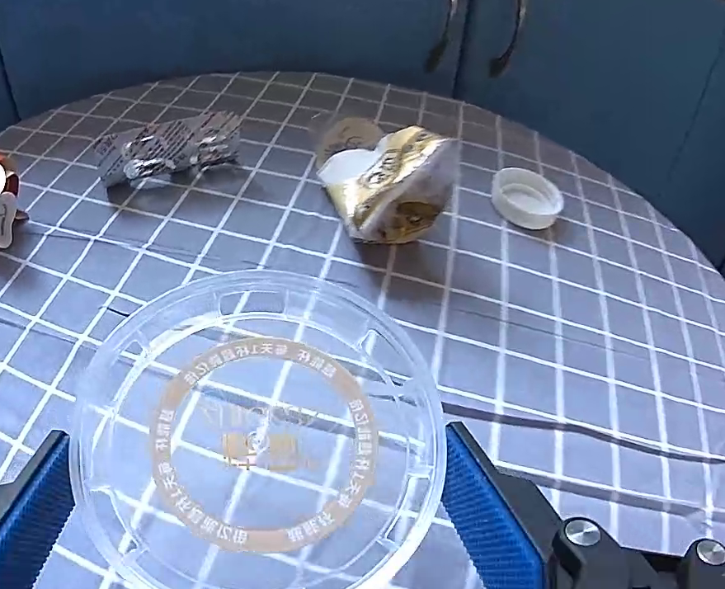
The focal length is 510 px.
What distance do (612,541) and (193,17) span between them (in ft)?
1.221

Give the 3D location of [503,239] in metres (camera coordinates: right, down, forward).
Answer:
(0.072, -0.027, 0.248)

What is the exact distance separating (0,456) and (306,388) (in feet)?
0.378

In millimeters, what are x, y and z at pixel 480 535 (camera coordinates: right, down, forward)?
(26, 48, 93)

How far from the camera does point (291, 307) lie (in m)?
0.142

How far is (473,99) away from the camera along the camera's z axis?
0.434m

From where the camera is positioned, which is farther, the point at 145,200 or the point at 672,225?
the point at 672,225

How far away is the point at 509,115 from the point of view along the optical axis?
1.499 feet

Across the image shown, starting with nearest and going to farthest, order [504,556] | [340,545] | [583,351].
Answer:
[504,556], [340,545], [583,351]

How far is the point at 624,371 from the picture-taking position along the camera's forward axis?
0.203m

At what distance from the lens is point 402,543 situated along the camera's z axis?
109 millimetres

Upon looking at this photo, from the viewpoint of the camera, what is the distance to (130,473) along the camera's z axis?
0.107m

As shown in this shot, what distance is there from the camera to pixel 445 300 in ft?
0.707

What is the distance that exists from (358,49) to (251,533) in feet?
1.182

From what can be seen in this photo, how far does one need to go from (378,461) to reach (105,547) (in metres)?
0.069

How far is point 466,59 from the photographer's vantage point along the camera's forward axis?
40.3 centimetres

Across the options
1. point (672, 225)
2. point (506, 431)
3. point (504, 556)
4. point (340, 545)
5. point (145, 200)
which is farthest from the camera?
point (672, 225)

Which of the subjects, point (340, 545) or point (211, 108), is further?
point (211, 108)

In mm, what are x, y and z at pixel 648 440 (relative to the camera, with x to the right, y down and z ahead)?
(122, 58, 181)

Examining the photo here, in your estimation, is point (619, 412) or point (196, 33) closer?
point (619, 412)

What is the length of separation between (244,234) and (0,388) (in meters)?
0.126

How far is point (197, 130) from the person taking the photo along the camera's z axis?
23.1 cm

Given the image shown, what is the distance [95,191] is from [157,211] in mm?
42
